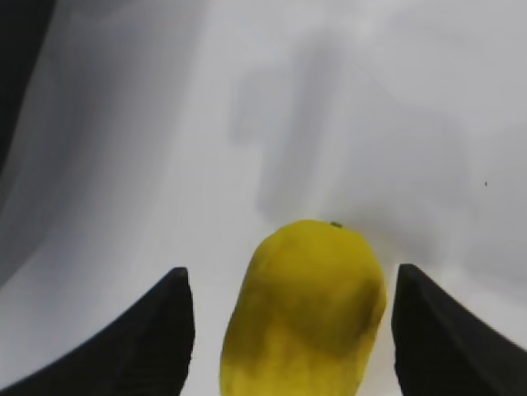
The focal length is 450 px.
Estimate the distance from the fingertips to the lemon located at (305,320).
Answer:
~8 millimetres
